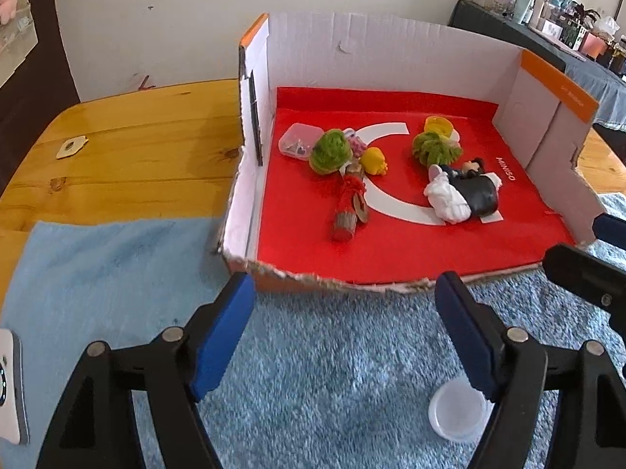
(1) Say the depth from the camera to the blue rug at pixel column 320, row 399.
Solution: 13.1 centimetres.
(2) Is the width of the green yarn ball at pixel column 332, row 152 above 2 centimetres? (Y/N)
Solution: Y.
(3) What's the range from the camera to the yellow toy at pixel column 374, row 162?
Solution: 23.6 centimetres.
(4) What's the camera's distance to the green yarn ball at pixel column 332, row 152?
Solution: 22.2 centimetres.
